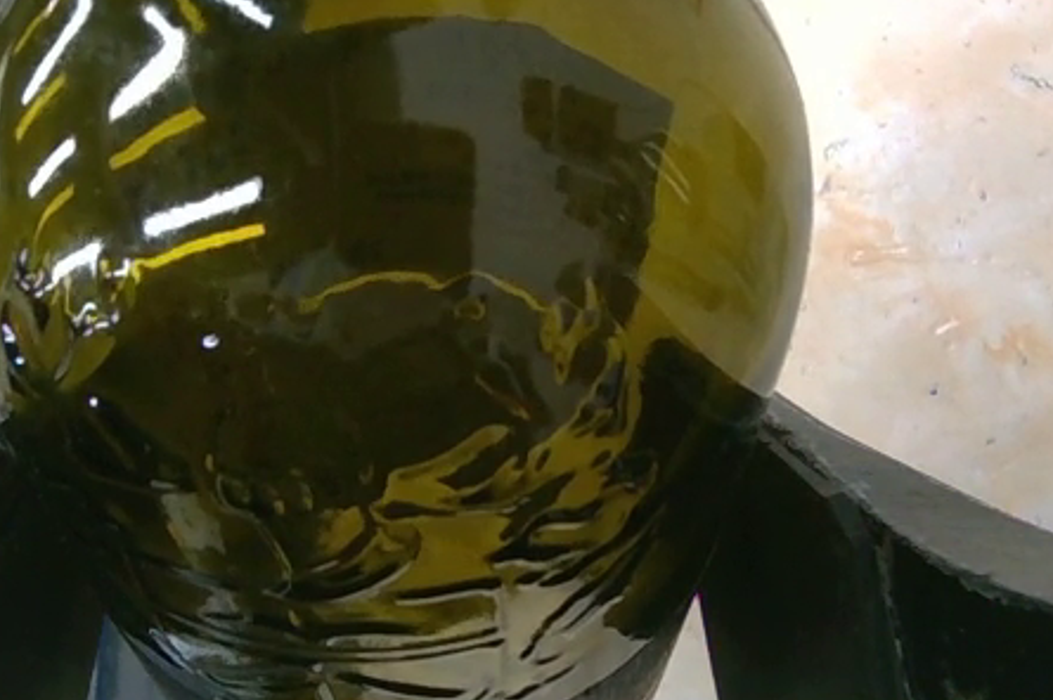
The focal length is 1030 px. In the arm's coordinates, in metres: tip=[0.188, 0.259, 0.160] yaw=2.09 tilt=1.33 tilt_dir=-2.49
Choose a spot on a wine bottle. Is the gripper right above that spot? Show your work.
Wine bottle: pixel (372, 135)
Going straight down, the gripper lands at: (411, 368)
Offset right in the image ≈ 0.037 m (as if seen from straight overhead; perspective puts the point's pixel left of the landing spot)
Offset up in the image ≈ -0.008 m (as if seen from straight overhead; perspective puts the point's pixel above the landing spot)
Image right, in the arm's axes = (cos(yaw), sin(yaw)) = (cos(2.09), sin(2.09)) = (-0.496, 0.868)
Image up, in the arm's axes = (-sin(yaw), cos(yaw)) = (-0.868, -0.496)
Move = offset right · image right + offset up · image up = 0.037 · (-0.496, 0.868) + (-0.008) · (-0.868, -0.496) = (-0.011, 0.036) m
Goal = tip + move = (0.188, 0.259) + (-0.011, 0.036) = (0.177, 0.295) m
Length of the move = √((-0.011)² + 0.036²) = 0.038 m
Lined up (within 0.02 m)? 0.038 ≥ 0.02, so no
